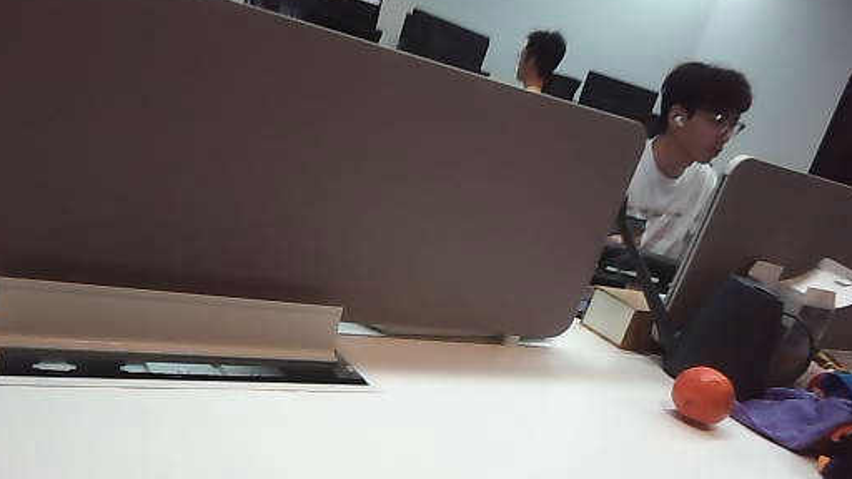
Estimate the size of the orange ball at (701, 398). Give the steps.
True span ≈ 7.4 cm
Opposite edges: (692, 421), (713, 369)
Span in pixels = √((713 - 692)² + (421 - 369)²) = 56 px
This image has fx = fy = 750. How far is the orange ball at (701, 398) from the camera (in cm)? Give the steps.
Distance from the camera = focal length · true span / span in pixels = 750 · 7.4 / 56 = 99.1 cm
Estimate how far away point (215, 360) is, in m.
0.80
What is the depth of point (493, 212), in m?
0.97
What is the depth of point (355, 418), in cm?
76.3
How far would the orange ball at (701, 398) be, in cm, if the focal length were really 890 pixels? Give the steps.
Distance from the camera = focal length · true span / span in pixels = 890 · 7.4 / 56 = 117.6 cm
